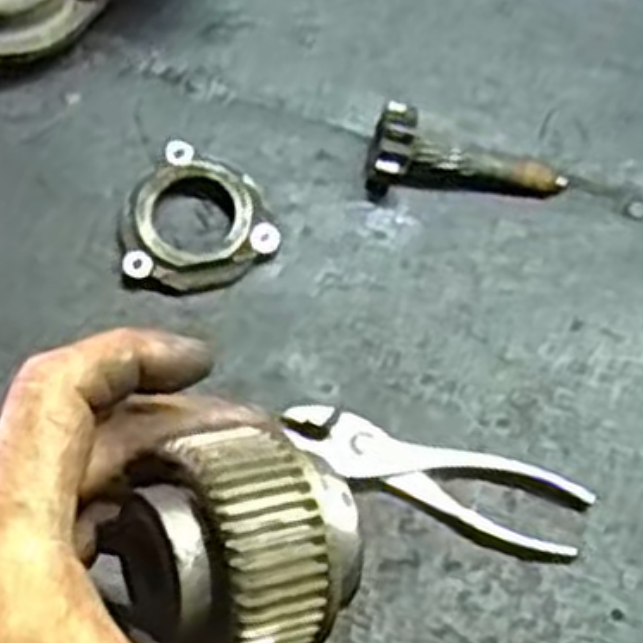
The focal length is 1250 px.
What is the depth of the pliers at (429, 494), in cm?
59.8
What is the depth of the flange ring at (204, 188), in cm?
64.9
